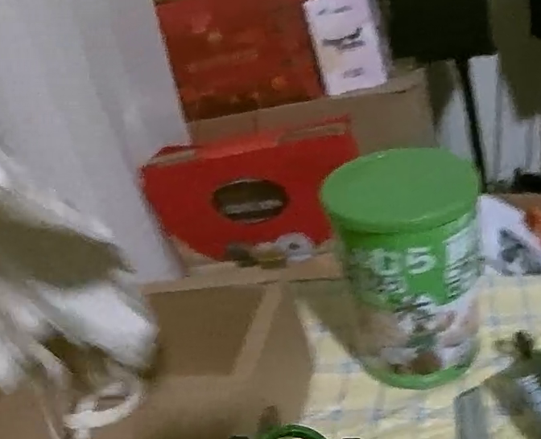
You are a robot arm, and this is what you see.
The surface at (336, 321) and the surface at (410, 309): which is further from the camera? Reply in plain English.
Farther: the surface at (336, 321)
How far is the surface at (60, 154) from me, looking through this camera? Reply in plain English.
57.3 centimeters from the camera.
Depth to the surface at (377, 395), please. Reply in plain English.
The camera is 33.7 centimeters from the surface at (377, 395).
Can you tell if the surface at (229, 255) is more than 30 centimeters away from the camera? Yes or no?
Yes
What's the 3D distance the surface at (229, 255) to the surface at (60, 154)? Reply in plain English.
About 33.2 centimeters apart.
Give the 3D distance separating the surface at (377, 395) and the surface at (200, 359). Reply in plain English.
About 14.6 centimeters apart.
How much more depth does the surface at (200, 359) have than the surface at (233, 388)? Reply in plain English.
13.6 centimeters farther.
